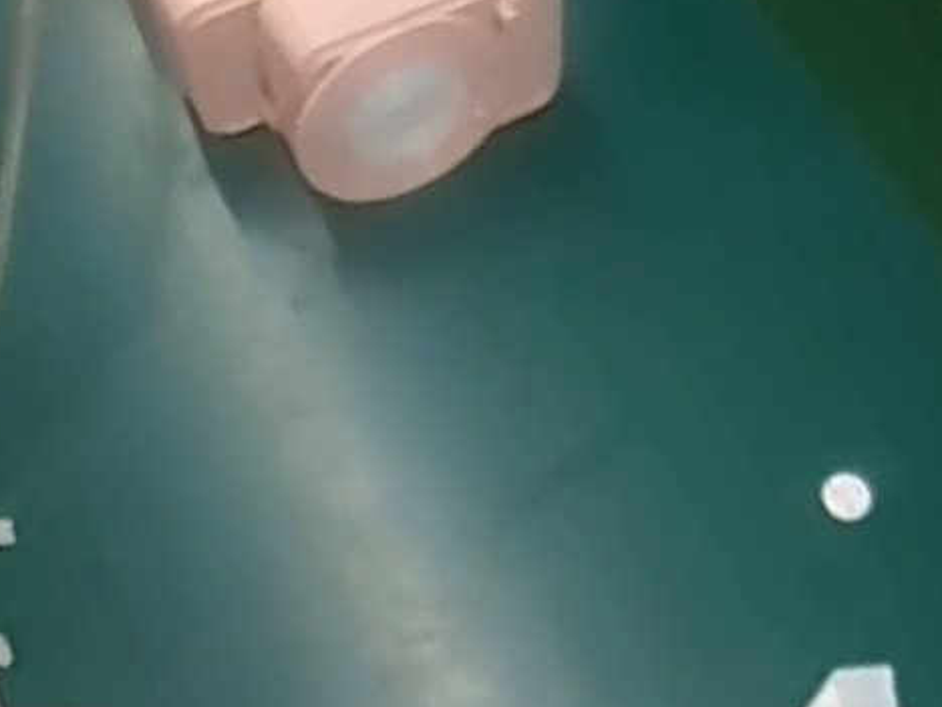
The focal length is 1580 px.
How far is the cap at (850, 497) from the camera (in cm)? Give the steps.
Edges: (819, 497), (875, 497)
Real span: about 2.4 cm
Span in the image = 875 - 819 = 56 px
Distance from the camera = focal length * real span / span in the image = 1580 * 2.4 / 56 = 67.7 cm
